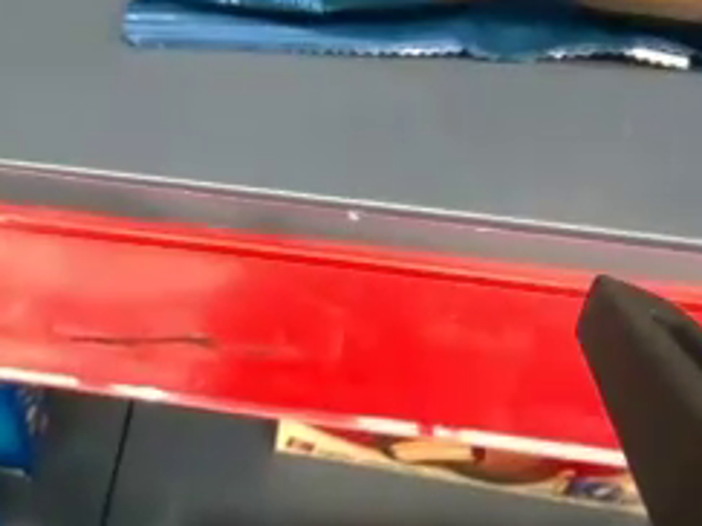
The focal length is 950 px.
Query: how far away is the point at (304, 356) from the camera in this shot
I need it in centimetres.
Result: 20.2 cm, roughly.
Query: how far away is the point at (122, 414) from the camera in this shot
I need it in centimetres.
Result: 61.2 cm, roughly.
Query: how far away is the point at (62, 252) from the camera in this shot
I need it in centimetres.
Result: 19.1 cm, roughly.
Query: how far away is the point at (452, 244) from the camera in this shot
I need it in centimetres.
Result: 19.6 cm, roughly.
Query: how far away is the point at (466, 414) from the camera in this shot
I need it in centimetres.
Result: 20.8 cm, roughly.
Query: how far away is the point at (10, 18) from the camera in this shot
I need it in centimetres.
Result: 22.1 cm, roughly.
